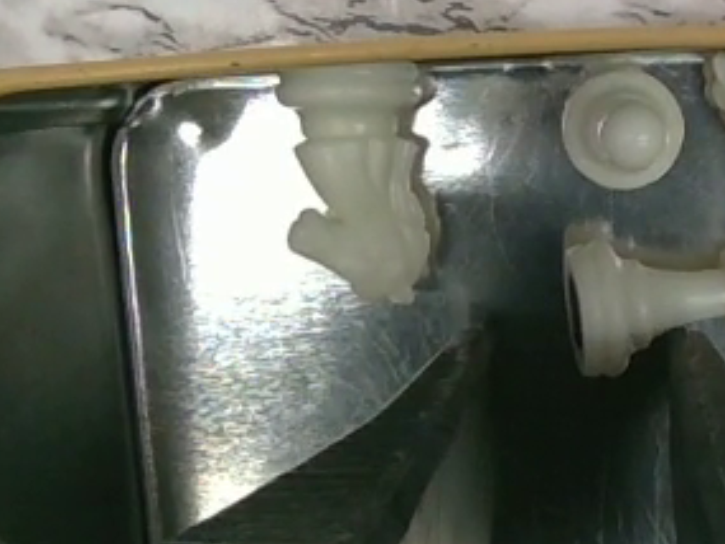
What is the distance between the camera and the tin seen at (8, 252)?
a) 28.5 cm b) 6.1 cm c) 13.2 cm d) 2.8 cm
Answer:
c
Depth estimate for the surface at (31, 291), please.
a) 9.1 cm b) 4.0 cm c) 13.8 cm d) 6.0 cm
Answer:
c
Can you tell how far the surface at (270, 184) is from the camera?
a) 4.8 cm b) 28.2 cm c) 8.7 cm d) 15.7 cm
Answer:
d
